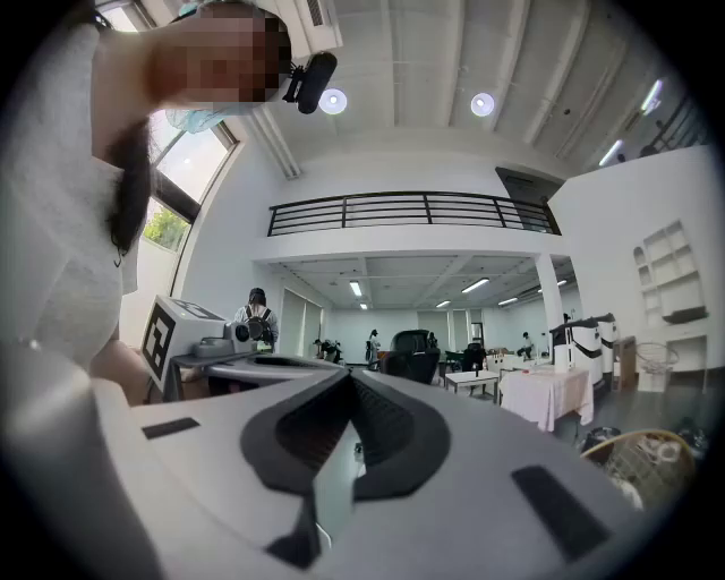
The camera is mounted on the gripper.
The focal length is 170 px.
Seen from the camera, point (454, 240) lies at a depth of 235 cm.
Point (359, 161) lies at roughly 308 cm from the camera.
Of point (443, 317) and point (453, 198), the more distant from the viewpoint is point (443, 317).
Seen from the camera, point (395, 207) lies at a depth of 283 cm.
